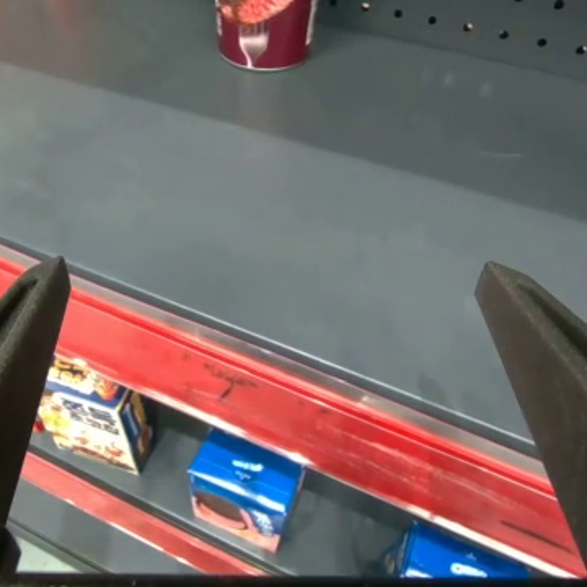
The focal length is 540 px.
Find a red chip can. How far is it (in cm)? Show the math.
Pixel: (264, 26)
Opposite edges: (219, 35), (312, 35)
Size in the image = 312 - 219 = 93 px
Actual size ≈ 6.7 cm
Distance from the camera = focal length × actual size / size in the image = 540 × 6.7 / 93 = 38.9 cm
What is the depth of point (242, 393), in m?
0.258
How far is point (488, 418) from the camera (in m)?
0.226
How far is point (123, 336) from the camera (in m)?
0.267
